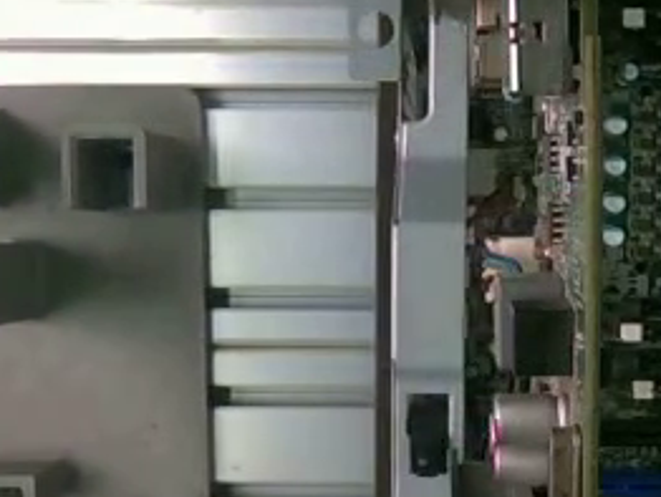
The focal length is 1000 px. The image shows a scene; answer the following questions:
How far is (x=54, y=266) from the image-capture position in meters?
0.409

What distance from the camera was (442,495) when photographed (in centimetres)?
22.9

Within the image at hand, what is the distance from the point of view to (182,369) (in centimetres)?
40.4

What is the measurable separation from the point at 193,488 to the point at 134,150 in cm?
13.7

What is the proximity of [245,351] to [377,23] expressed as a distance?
19.3 cm

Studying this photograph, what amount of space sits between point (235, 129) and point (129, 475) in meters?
0.145

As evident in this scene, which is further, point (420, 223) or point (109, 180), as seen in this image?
point (109, 180)

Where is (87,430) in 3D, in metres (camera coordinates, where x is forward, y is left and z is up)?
(0.410, 0.096, -0.073)

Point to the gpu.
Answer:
[579,326]

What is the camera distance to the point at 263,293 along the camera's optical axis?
0.405 m

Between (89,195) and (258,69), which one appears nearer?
(89,195)

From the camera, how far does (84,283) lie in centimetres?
40.8

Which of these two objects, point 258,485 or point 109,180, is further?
point 258,485

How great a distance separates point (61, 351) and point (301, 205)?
4.41 inches

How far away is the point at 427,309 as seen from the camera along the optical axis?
0.228 metres

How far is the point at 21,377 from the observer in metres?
0.412

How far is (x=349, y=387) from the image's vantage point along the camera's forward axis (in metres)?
0.401

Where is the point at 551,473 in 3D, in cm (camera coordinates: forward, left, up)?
(13.1, -3.0, -3.1)
